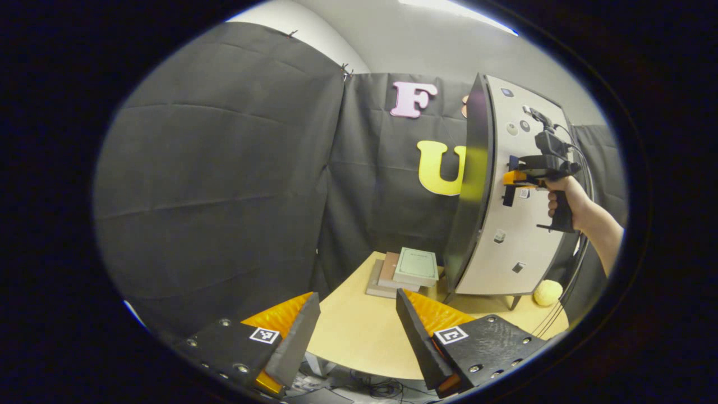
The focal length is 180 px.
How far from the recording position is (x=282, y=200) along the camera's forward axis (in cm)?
86.3

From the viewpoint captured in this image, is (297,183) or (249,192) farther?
(297,183)

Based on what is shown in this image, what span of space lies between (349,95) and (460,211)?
3.662ft

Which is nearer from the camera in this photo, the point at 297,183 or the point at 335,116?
the point at 297,183

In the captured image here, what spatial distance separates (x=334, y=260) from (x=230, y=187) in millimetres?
846

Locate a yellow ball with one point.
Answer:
(547, 291)

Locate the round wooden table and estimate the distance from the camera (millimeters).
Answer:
(359, 336), 409 millimeters

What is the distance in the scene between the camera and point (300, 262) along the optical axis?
1.004 m

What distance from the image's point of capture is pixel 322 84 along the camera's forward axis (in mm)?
910

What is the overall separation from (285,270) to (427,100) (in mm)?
1490

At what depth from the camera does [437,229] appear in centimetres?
96.0

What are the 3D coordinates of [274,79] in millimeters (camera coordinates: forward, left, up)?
(620, 422, 712)

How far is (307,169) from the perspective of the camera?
3.155 feet

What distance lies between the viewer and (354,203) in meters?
1.091

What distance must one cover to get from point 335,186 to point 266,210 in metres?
0.471

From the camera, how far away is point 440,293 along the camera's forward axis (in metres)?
0.663

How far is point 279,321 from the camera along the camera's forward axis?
85 mm

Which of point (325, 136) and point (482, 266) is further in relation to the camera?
point (325, 136)

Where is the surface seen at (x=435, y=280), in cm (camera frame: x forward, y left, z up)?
(60.9, -31.1, -35.0)
